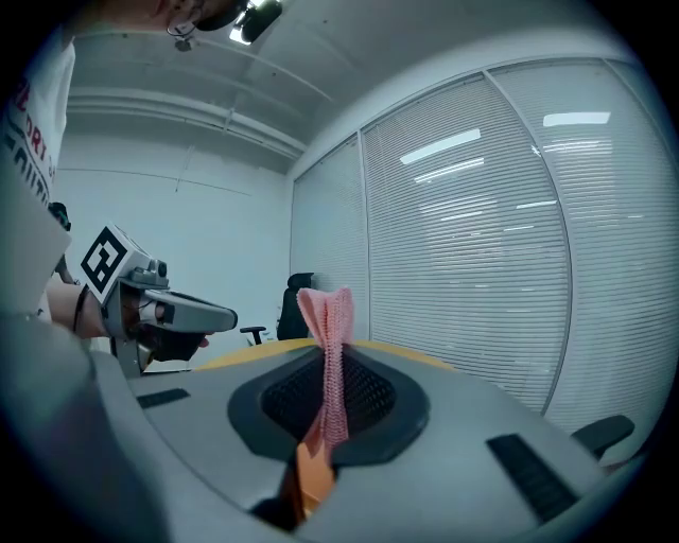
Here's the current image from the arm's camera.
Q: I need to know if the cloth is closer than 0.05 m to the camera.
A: no
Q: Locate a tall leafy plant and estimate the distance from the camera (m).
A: not in the image
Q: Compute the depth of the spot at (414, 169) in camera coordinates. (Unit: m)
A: around 0.87 m
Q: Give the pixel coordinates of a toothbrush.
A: no toothbrush visible
